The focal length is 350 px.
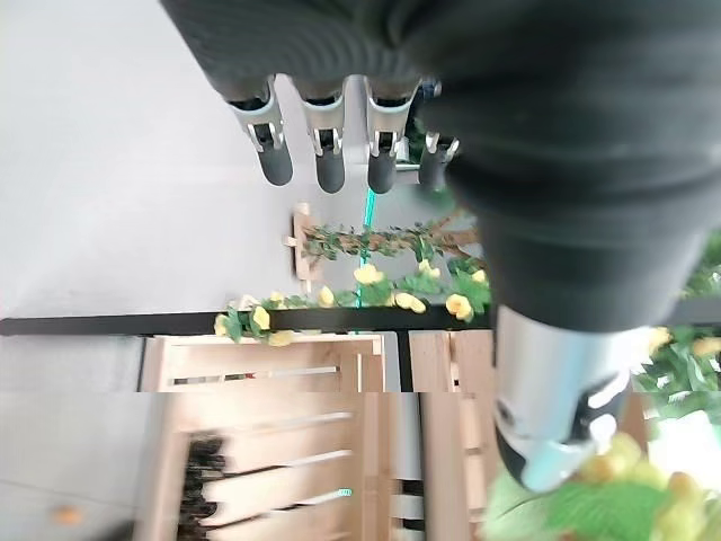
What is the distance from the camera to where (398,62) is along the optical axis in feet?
0.22

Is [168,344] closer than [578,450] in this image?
No

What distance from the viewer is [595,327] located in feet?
0.20

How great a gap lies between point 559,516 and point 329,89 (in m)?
0.23

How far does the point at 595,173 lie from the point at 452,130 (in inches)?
0.96

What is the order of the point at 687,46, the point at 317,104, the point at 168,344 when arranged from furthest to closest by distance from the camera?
1. the point at 168,344
2. the point at 317,104
3. the point at 687,46

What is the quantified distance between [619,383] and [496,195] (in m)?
0.04

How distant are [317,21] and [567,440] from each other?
9.7 cm

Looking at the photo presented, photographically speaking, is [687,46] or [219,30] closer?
[687,46]

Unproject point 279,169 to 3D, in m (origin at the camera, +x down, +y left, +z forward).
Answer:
(-0.062, 0.045, 0.175)

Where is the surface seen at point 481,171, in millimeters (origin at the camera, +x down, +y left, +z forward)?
(-21, -19, 61)

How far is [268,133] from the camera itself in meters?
0.15

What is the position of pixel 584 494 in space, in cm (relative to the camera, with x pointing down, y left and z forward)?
(10.4, -11.1, 18.3)

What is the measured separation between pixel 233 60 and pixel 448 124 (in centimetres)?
5.0

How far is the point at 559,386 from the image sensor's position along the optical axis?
0.234 ft

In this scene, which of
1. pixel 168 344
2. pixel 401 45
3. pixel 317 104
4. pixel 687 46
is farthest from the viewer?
pixel 168 344

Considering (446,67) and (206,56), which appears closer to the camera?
(446,67)

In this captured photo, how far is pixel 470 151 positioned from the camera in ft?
0.20

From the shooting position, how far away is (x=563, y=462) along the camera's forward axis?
0.273 ft

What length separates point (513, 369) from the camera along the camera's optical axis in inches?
3.02

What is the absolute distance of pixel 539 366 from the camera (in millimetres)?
71

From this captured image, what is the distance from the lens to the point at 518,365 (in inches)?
2.95

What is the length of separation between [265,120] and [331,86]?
1.14 inches
